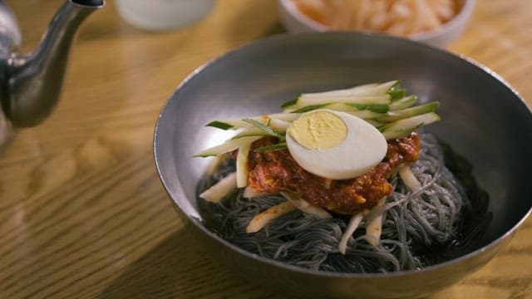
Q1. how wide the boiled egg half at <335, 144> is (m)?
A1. 0.036 metres.

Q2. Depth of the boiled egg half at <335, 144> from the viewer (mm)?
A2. 570 millimetres.

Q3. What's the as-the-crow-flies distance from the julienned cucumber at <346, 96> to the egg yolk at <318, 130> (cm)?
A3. 4.4 centimetres.

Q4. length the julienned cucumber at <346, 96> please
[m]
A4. 0.068 metres.

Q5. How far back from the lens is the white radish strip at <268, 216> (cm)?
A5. 57.3 centimetres.

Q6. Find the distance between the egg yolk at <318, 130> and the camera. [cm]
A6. 57.6 centimetres.

